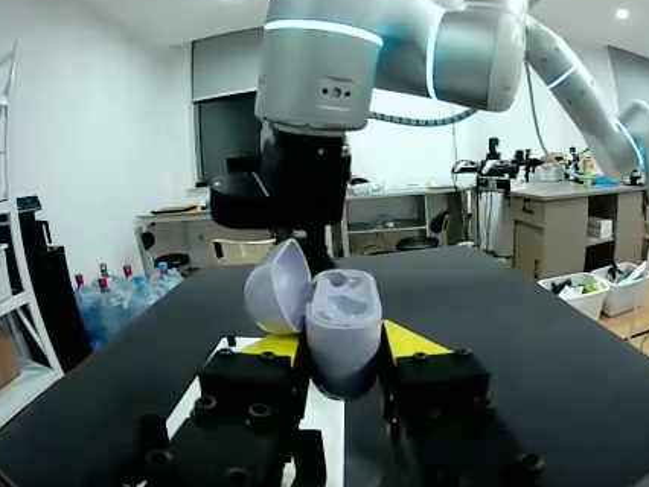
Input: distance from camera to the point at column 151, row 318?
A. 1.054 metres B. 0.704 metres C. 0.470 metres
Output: C
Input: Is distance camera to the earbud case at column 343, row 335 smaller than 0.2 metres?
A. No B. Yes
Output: B
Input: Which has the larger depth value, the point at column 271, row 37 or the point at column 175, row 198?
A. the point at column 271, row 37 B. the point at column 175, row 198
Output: B
